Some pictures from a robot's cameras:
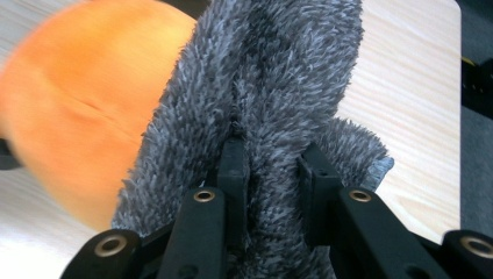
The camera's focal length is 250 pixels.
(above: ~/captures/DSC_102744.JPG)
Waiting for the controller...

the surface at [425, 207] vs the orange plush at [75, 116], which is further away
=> The surface at [425, 207]
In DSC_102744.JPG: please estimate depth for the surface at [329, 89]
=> 8.9 cm
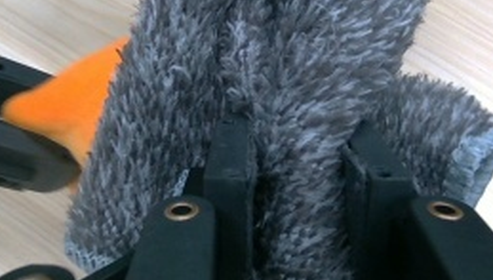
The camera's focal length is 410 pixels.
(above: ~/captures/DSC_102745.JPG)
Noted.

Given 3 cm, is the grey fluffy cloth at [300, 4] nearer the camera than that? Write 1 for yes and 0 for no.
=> 0
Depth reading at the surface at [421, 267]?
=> 6.5 cm
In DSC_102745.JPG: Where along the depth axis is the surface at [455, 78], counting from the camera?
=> 28.3 cm
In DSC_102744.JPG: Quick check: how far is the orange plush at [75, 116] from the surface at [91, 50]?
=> 3.4 cm
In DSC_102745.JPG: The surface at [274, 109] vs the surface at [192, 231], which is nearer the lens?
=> The surface at [192, 231]
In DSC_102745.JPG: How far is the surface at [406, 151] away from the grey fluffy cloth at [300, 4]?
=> 4.5 cm
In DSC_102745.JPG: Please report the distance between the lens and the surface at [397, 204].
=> 7.5 cm
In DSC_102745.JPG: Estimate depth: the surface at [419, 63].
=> 28.3 cm
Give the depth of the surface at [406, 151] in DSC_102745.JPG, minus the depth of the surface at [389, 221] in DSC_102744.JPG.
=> 4.2 cm
